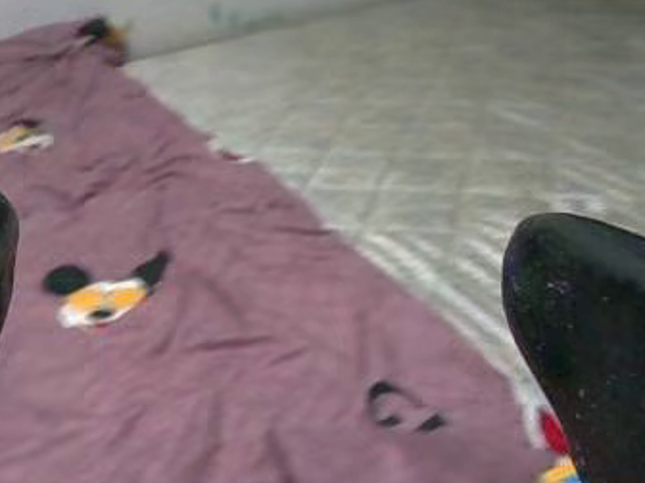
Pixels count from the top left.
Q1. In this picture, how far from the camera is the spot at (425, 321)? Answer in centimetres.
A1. 67.5 centimetres

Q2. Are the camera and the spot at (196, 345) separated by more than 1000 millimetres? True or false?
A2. False

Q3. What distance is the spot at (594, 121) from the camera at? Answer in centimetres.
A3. 108.8 centimetres

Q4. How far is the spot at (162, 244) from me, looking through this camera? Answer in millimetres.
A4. 827 millimetres

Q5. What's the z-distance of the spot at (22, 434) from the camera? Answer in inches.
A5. 23.4 inches

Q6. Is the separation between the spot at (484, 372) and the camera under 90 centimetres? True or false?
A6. True

